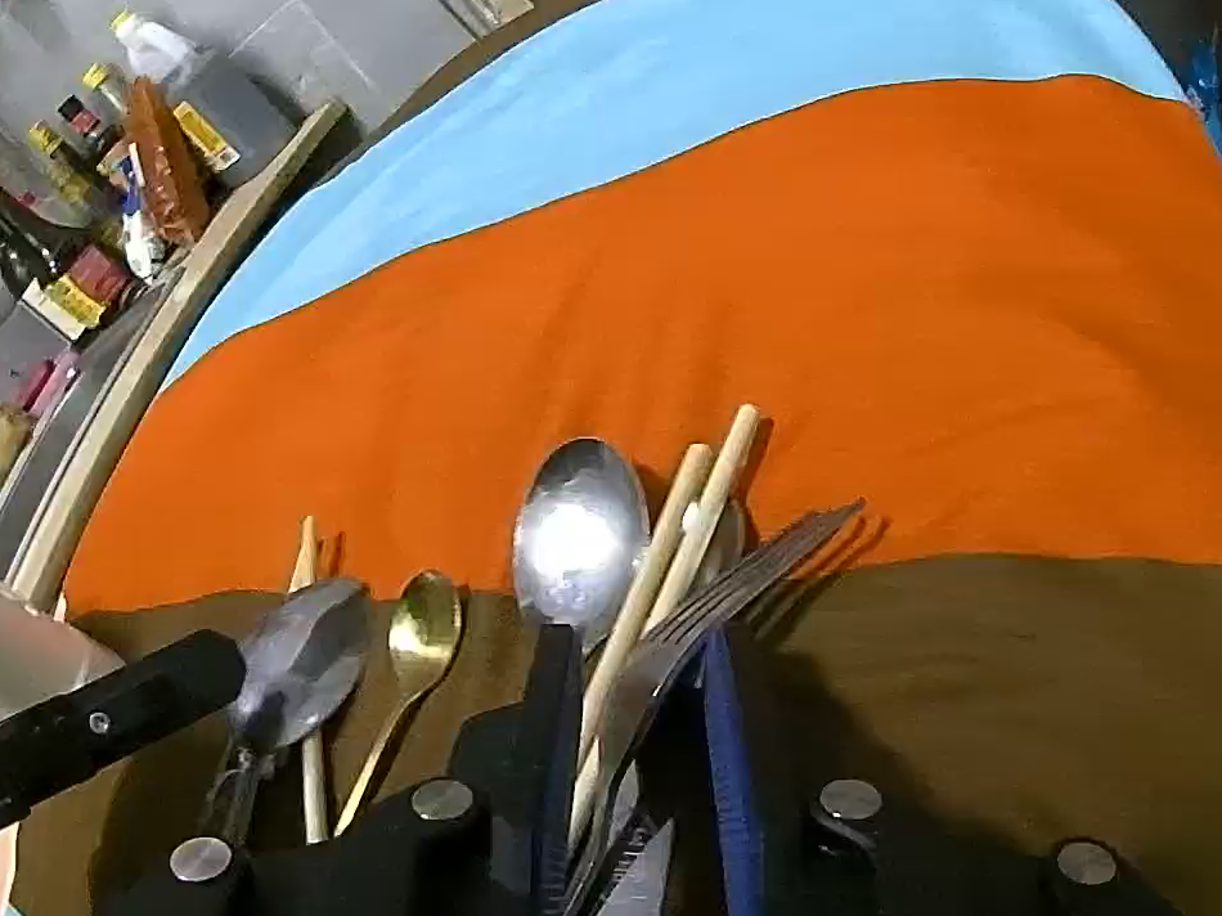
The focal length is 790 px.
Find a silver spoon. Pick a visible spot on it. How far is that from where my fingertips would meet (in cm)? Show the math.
Where the fingertips would meet: at (639, 665), depth ≈ 12.9 cm
Silver spoon: at (579, 534), depth ≈ 16.1 cm
Forward = object depth − fingertip depth = 16.1 − 12.9 = 3.2 cm
Right of the fingertips ≈ -1.2 cm
Down from the fingertips ≈ -1.9 cm
Straight-line distance = √(forward² + right² + down²) = √(3.2² + (-1.2)² + (-1.9)²) = 3.9 cm
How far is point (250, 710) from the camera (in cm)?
17.6
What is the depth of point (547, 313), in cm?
23.4
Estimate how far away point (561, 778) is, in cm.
8.8
